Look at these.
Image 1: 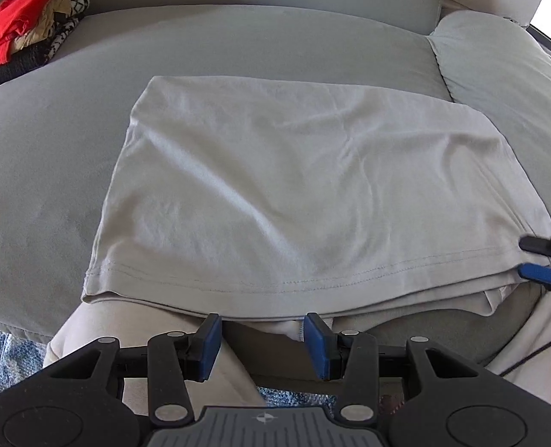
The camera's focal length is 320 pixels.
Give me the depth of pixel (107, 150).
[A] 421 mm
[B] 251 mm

B

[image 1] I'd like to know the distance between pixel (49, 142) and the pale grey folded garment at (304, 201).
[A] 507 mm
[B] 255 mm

B

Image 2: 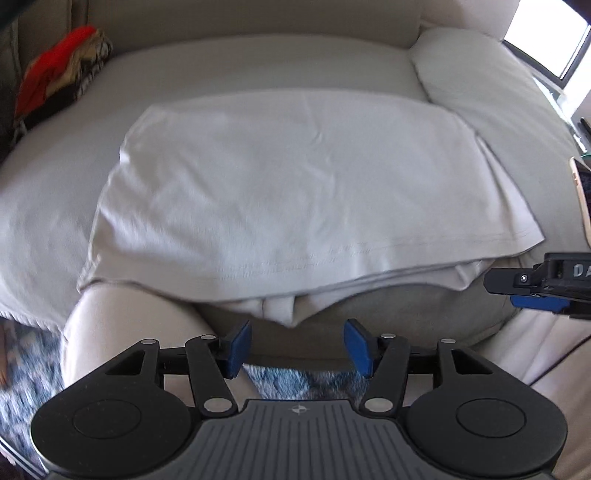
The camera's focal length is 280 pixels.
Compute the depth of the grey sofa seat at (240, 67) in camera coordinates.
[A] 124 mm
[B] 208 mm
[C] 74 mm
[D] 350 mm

D

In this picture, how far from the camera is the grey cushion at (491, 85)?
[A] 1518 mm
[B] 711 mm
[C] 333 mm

C

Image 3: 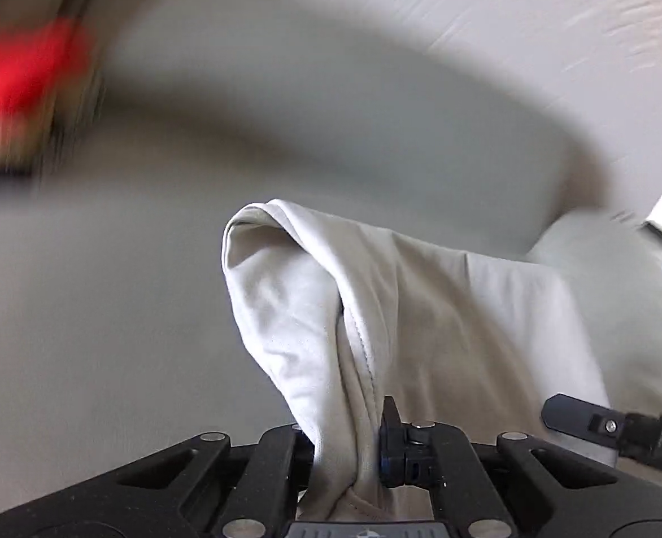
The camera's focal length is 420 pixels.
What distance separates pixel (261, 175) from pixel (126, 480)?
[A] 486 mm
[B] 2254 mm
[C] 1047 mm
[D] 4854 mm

A

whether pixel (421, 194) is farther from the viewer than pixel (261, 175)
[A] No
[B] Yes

B

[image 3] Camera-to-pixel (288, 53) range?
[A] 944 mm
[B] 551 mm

B

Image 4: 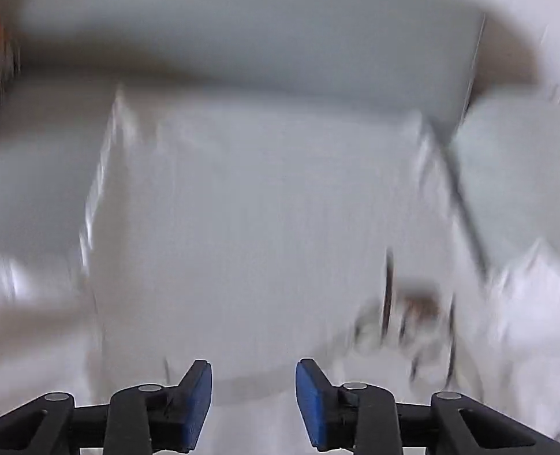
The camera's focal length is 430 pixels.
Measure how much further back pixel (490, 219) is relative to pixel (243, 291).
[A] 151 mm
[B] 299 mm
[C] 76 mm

A

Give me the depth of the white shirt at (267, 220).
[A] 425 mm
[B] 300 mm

A

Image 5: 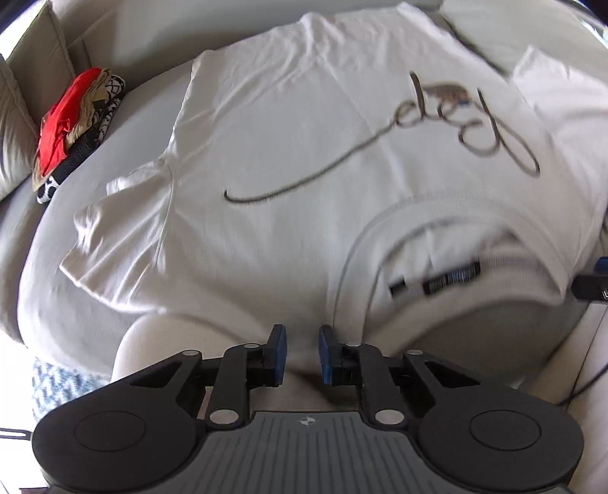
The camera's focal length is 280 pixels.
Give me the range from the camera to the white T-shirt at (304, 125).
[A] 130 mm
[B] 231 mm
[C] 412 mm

B

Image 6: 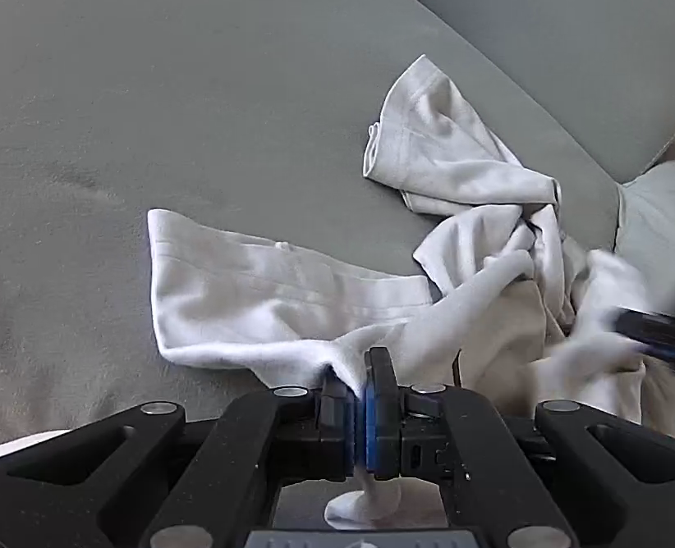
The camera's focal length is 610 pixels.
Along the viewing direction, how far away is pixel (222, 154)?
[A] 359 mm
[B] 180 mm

A

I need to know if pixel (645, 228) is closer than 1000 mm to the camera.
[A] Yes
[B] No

A

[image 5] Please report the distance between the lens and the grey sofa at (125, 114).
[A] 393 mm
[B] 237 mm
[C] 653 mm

A

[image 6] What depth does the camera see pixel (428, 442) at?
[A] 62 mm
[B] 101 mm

B

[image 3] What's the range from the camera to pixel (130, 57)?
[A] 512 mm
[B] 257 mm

A

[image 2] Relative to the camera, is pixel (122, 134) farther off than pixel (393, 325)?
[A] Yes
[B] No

A

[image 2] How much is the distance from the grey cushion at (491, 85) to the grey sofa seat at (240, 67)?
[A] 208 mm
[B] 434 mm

B

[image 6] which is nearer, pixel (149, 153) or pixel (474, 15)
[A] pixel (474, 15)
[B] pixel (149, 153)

B

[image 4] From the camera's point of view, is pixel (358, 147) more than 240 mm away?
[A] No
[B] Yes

B

